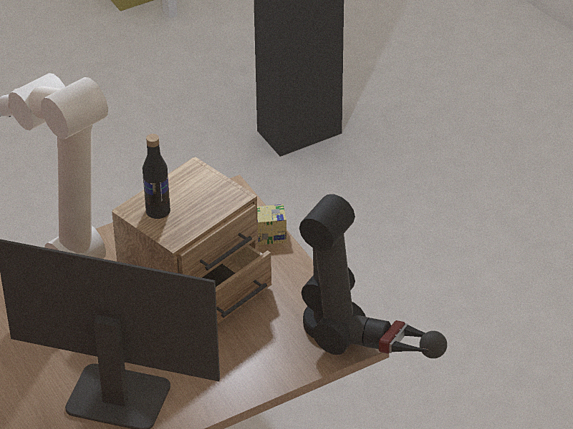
Find the real distance, not the image one, between the bottle at pixel <155, 180> and the surface at <400, 312>. (Unit: cm)
=> 158 cm.
How long would a straight line from the ball at pixel <433, 344> to the surface at <158, 412> be in cm?
=> 67 cm.
What's the depth of the surface at <452, 16> in this frame in cm?
=> 680 cm.
Can you tell how far the surface at <15, 143> is from the camera in cm?
=> 626 cm.
